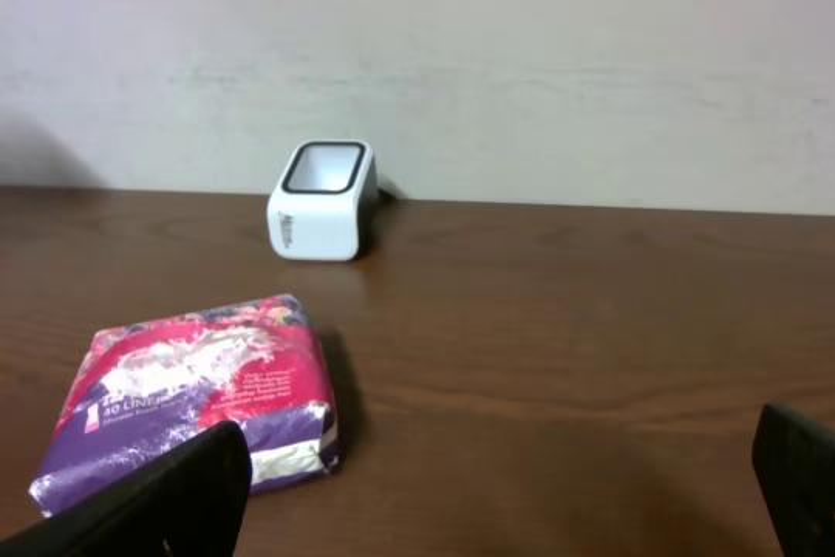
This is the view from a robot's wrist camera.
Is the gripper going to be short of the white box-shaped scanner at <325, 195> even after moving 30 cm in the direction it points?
Yep
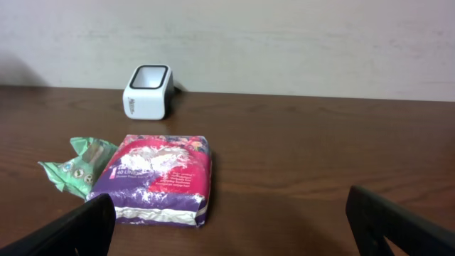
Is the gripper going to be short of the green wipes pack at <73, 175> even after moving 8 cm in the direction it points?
Yep
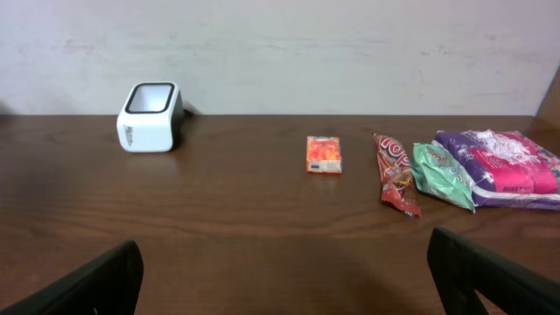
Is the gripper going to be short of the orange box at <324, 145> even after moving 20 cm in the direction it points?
Yep
